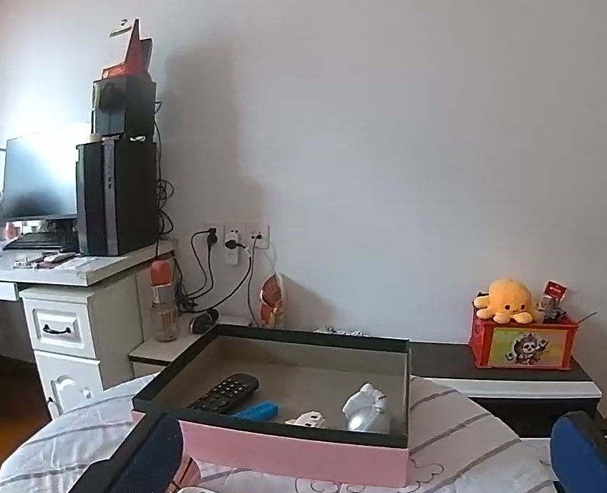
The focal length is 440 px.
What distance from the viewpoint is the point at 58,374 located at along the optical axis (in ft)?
3.91

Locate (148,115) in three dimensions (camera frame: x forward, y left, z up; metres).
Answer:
(1.439, 0.549, 0.462)

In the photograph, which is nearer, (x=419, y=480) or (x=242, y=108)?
(x=419, y=480)

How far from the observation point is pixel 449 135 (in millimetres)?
1377

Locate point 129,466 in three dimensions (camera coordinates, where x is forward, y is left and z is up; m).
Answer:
(0.080, 0.038, -0.045)

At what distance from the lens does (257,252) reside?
5.120 ft

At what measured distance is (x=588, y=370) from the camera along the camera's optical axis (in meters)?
1.37

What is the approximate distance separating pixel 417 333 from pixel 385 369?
96.8 centimetres

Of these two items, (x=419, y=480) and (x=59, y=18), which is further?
(x=59, y=18)

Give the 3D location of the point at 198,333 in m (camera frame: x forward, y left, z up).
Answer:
(1.426, 0.354, -0.283)

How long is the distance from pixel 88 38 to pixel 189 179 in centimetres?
84.9

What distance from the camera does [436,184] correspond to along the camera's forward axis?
1.41 meters

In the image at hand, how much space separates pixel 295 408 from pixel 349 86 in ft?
3.91

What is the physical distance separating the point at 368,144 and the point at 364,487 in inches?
48.28

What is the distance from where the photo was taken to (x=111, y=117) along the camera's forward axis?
4.288 feet

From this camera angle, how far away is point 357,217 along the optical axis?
147.6 centimetres

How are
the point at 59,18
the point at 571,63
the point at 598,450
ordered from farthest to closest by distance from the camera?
the point at 59,18 → the point at 571,63 → the point at 598,450

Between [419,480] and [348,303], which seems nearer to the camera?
[419,480]

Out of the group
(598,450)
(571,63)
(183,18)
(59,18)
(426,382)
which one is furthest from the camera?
(59,18)

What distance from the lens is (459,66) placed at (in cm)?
133.7

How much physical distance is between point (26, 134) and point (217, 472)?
1.96 metres

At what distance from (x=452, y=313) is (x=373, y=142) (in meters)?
0.65

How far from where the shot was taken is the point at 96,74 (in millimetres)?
1609
